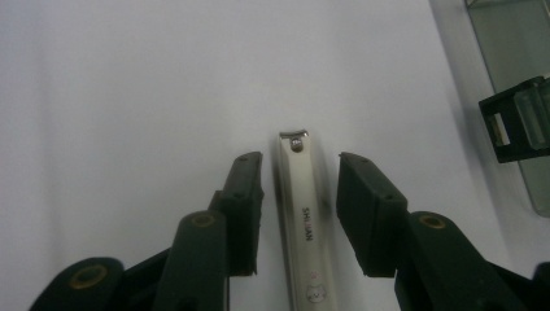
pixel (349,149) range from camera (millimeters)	118
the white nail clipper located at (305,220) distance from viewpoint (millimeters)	102
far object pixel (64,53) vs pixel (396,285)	pixel (64,53)
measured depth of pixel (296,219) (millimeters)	102
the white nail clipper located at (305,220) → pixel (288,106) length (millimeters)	48
